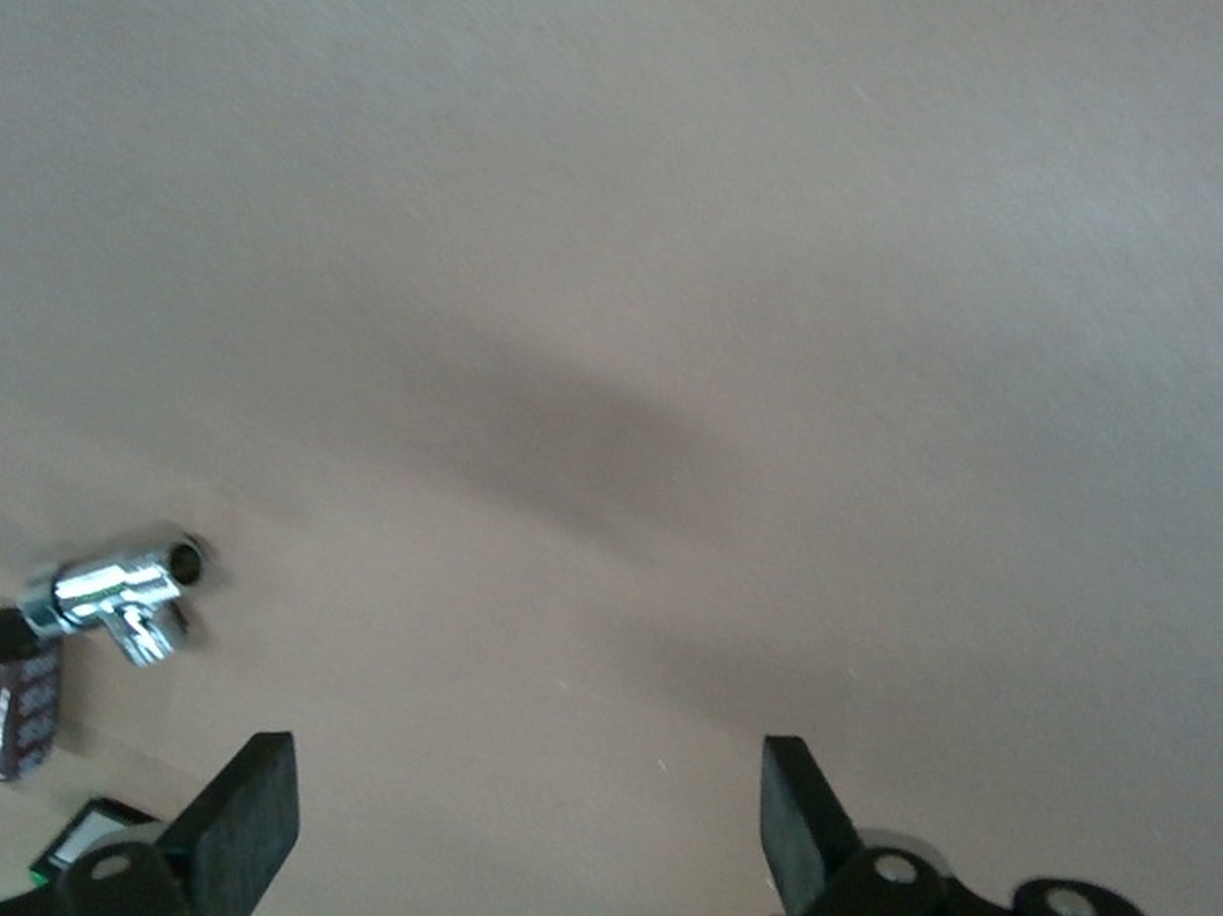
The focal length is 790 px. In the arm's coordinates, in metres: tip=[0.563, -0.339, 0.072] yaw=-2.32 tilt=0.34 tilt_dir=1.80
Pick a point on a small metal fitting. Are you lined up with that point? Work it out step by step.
Small metal fitting: pixel (117, 595)
Going straight down, the gripper lands at: (593, 594)
Error right in the picture ≈ -0.152 m
Error up in the picture ≈ -0.004 m
Picture right, in the arm's axes = (cos(yaw), sin(yaw)) = (cos(-2.32), sin(-2.32)) = (-0.681, -0.732)
Picture up, in the arm's axes = (-sin(yaw), cos(yaw)) = (0.732, -0.681)
Move = error right × picture right + error up × picture up = -0.152 × (-0.681, -0.732) + (-0.004) × (0.732, -0.681) = (0.101, 0.114) m
Target = tip + move = (0.563, -0.339) + (0.101, 0.114) = (0.664, -0.225) m
Distance to move = √(0.101² + 0.114²) = 0.152 m
Lined up (within 0.02 m)? 0.152 ≥ 0.02, so no
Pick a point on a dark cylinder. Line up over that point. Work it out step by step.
Dark cylinder: pixel (5, 699)
Going straight down, the gripper lands at: (593, 594)
Error right in the picture ≈ -0.203 m
Error up in the picture ≈ -0.047 m
Picture right, in the arm's axes = (cos(yaw), sin(yaw)) = (cos(-2.32), sin(-2.32)) = (-0.681, -0.732)
Picture up, in the arm's axes = (-sin(yaw), cos(yaw)) = (0.732, -0.681)
Move = error right × picture right + error up × picture up = -0.203 × (-0.681, -0.732) + (-0.047) × (0.732, -0.681) = (0.104, 0.181) m
Target = tip + move = (0.563, -0.339) + (0.104, 0.181) = (0.667, -0.158) m
Distance to move = √(0.104² + 0.181²) = 0.209 m
Lined up before moving (within 0.02 m)? 0.209 ≥ 0.02, so no
